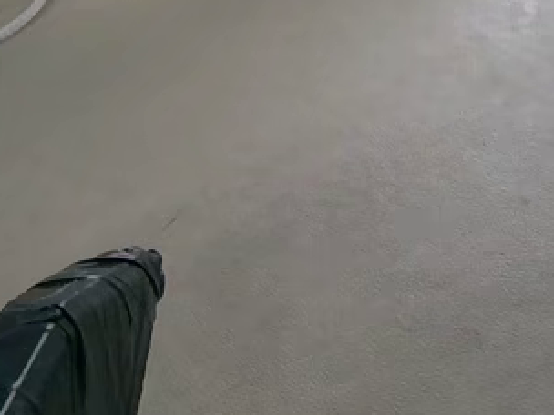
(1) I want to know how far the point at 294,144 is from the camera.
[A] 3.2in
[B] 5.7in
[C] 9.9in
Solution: [B] 5.7in
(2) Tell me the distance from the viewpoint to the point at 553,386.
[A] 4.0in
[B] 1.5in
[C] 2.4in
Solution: [A] 4.0in
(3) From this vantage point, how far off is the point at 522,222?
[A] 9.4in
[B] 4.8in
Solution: [B] 4.8in
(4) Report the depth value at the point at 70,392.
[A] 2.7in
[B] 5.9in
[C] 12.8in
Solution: [A] 2.7in
